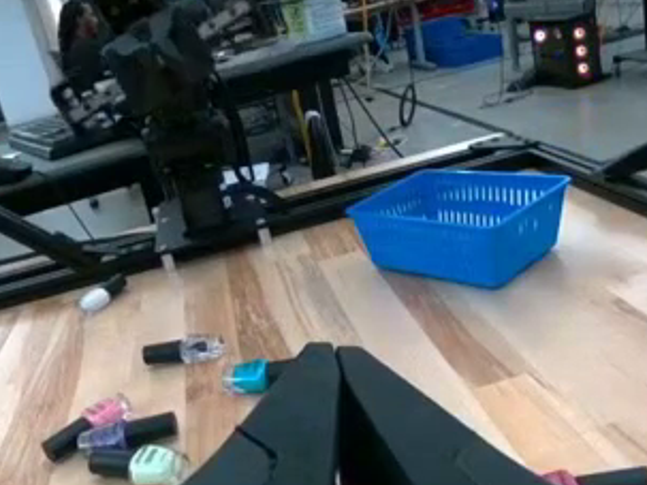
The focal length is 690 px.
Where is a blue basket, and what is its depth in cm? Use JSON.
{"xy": [462, 227], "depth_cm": 50.3}
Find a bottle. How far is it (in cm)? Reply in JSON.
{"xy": [152, 466], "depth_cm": 39.9}
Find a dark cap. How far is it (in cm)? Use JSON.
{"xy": [109, 462], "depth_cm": 41.2}
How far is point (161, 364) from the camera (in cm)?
54.1
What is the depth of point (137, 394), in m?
0.502
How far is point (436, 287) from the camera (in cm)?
55.0
